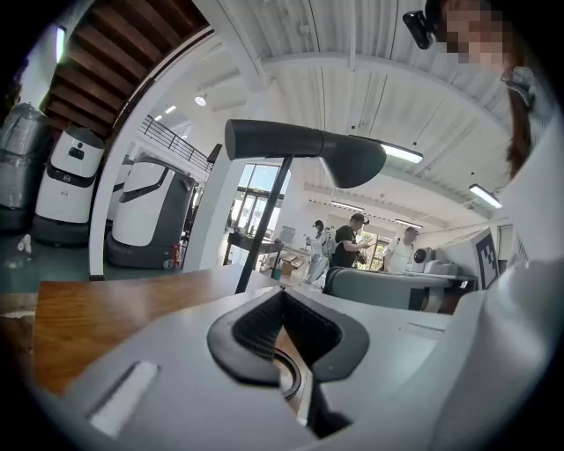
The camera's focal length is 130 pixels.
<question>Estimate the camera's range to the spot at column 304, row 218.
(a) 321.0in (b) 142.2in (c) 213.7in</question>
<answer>(c)</answer>
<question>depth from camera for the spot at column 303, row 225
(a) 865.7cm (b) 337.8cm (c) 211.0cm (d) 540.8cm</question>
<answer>(d)</answer>
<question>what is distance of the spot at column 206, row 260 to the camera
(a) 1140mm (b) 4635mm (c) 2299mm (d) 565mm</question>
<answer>(a)</answer>
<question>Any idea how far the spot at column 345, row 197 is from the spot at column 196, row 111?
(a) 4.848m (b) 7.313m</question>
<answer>(b)</answer>
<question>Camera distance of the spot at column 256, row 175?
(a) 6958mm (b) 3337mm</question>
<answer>(a)</answer>
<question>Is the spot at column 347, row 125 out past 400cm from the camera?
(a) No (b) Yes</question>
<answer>(a)</answer>
